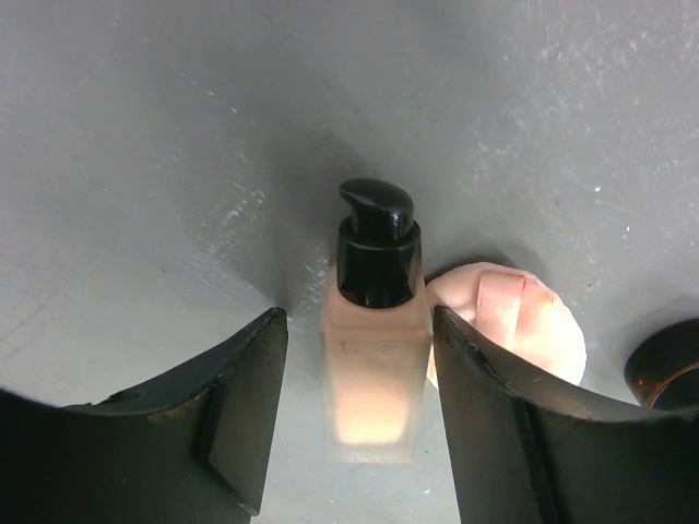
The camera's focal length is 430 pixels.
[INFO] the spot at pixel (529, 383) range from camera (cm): 8
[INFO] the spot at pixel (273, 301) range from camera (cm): 15
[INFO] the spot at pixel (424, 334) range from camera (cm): 13
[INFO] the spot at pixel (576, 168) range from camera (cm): 12
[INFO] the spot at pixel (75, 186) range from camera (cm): 13
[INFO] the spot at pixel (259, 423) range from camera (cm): 11
